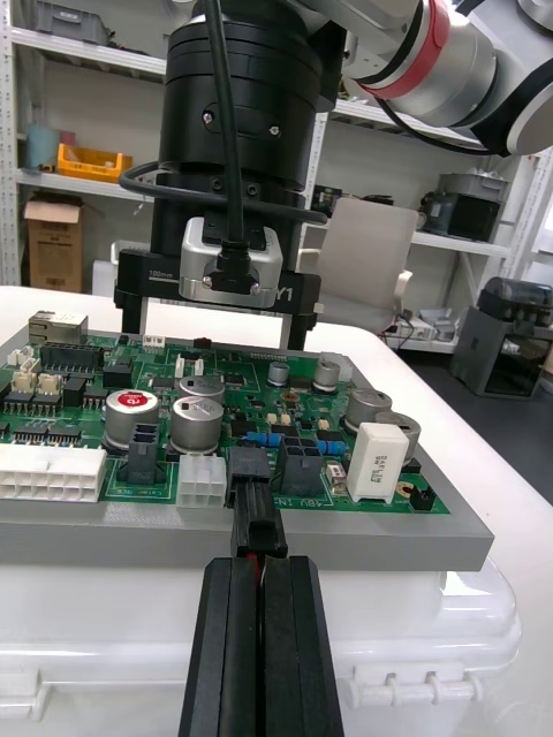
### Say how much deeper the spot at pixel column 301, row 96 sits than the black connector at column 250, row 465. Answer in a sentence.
Depth difference is 8.1 cm.

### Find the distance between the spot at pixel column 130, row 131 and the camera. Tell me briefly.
Depth: 262.8 cm.

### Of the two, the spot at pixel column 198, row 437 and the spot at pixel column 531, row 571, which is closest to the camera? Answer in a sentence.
The spot at pixel column 198, row 437 is in front.

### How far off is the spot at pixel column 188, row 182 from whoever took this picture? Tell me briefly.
Somewhere near 21.9 cm.

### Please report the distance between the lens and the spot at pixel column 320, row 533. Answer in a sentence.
It's roughly 13.2 cm from the lens.

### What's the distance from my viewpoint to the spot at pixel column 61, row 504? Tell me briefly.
Maybe 12.7 cm.

